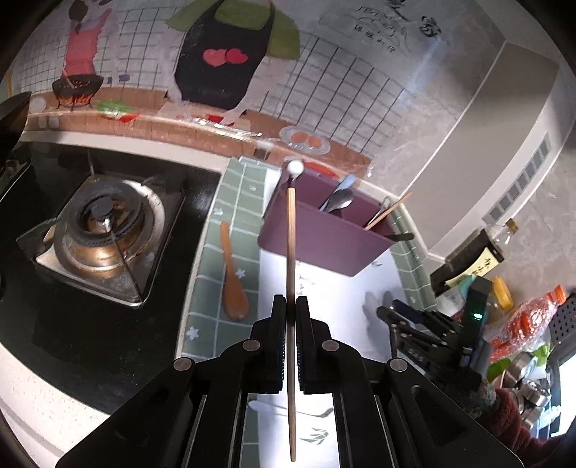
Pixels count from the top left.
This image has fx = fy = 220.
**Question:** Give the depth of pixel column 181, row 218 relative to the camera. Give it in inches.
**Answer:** About 11.7 inches from the camera.

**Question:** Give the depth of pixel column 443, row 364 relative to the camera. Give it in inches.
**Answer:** About 6.5 inches from the camera.

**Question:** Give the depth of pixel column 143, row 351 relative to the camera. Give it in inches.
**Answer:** About 6.8 inches from the camera.

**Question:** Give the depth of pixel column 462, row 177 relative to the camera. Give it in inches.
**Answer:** About 14.5 inches from the camera.

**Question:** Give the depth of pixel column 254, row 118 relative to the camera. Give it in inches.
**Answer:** About 15.7 inches from the camera.

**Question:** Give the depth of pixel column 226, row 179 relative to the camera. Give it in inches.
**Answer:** About 15.5 inches from the camera.

